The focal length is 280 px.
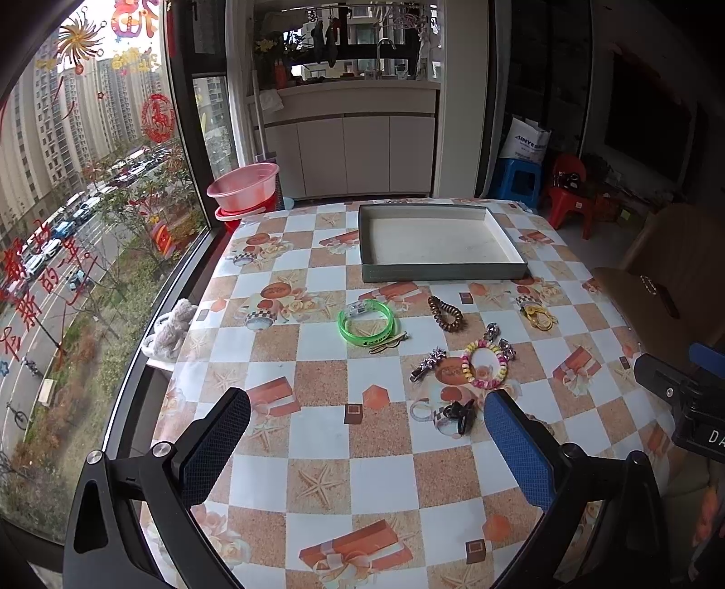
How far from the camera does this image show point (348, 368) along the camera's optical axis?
34.5cm

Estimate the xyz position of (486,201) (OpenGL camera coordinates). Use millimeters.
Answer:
(326, 292, -663)

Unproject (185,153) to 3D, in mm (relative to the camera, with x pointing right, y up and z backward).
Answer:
(-916, 794, -1041)

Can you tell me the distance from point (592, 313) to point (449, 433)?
0.362 meters

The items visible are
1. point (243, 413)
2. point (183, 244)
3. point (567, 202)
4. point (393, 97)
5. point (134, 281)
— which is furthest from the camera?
point (567, 202)

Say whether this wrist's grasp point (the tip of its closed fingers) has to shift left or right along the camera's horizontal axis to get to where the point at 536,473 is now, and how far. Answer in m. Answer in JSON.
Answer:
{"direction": "right", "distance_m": 0.052}

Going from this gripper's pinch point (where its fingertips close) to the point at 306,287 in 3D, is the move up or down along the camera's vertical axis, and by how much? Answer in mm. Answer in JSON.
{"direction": "up", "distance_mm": 71}

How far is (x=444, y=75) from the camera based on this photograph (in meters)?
1.125

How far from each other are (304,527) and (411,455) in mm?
136

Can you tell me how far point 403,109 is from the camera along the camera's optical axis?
1.391 metres

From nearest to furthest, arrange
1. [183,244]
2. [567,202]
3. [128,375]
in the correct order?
[128,375] → [183,244] → [567,202]

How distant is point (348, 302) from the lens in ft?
1.391

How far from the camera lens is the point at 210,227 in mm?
1374

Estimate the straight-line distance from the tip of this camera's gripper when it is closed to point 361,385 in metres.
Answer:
0.204

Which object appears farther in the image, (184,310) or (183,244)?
(183,244)

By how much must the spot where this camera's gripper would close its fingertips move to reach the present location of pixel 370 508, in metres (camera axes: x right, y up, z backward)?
(0.005, -0.160, -0.095)

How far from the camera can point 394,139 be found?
60.73 inches

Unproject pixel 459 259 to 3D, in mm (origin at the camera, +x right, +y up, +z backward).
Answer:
(170, 92, -482)

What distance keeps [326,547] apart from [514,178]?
2125 mm

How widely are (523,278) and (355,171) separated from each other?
1566 millimetres

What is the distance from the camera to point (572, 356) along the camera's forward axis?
1.091 ft

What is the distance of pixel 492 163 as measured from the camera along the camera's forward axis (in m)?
1.513

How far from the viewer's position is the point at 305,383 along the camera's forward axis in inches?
12.98

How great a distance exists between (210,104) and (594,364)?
2.023 m

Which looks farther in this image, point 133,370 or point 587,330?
point 133,370

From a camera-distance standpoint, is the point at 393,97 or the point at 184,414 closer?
the point at 184,414

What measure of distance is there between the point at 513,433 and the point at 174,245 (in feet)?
4.629
